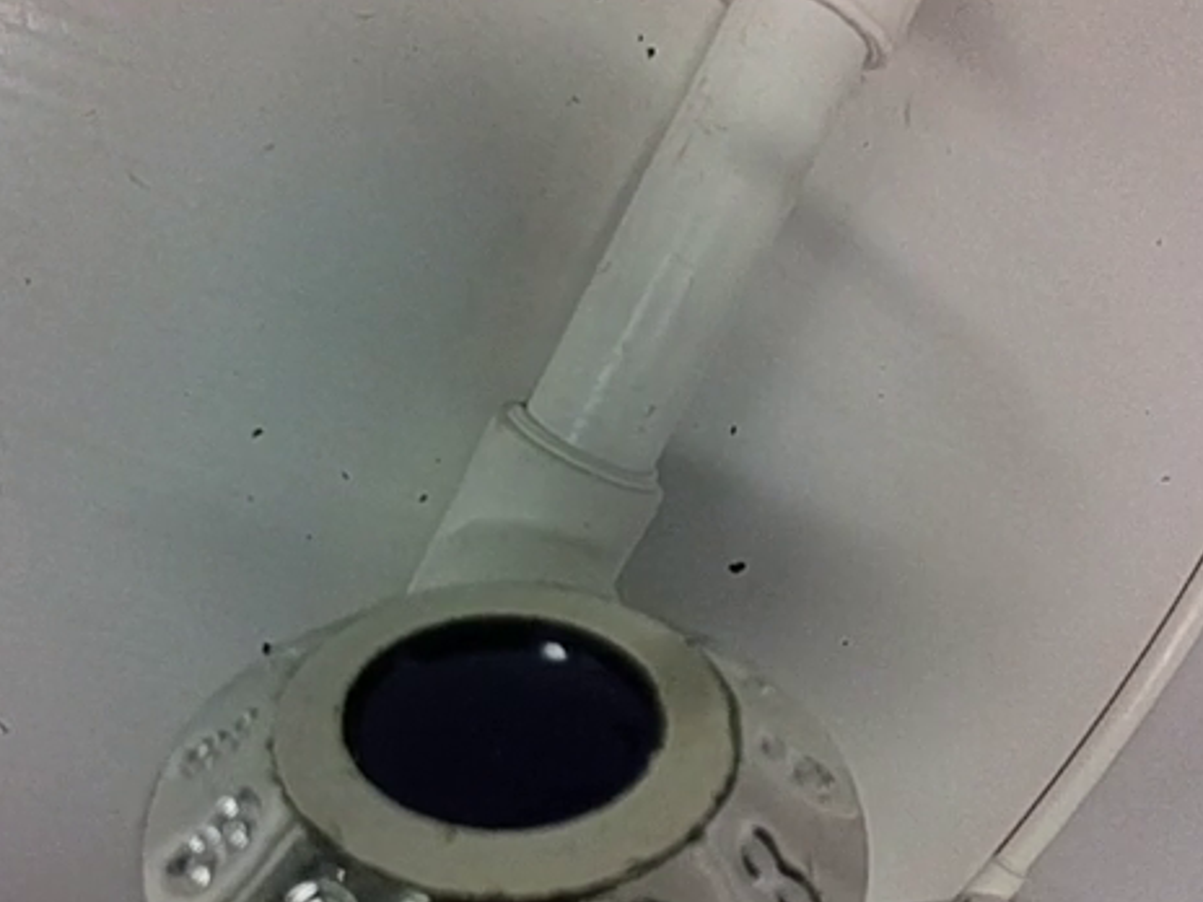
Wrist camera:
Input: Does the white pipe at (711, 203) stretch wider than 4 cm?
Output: no
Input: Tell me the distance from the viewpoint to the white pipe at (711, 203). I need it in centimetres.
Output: 13.7
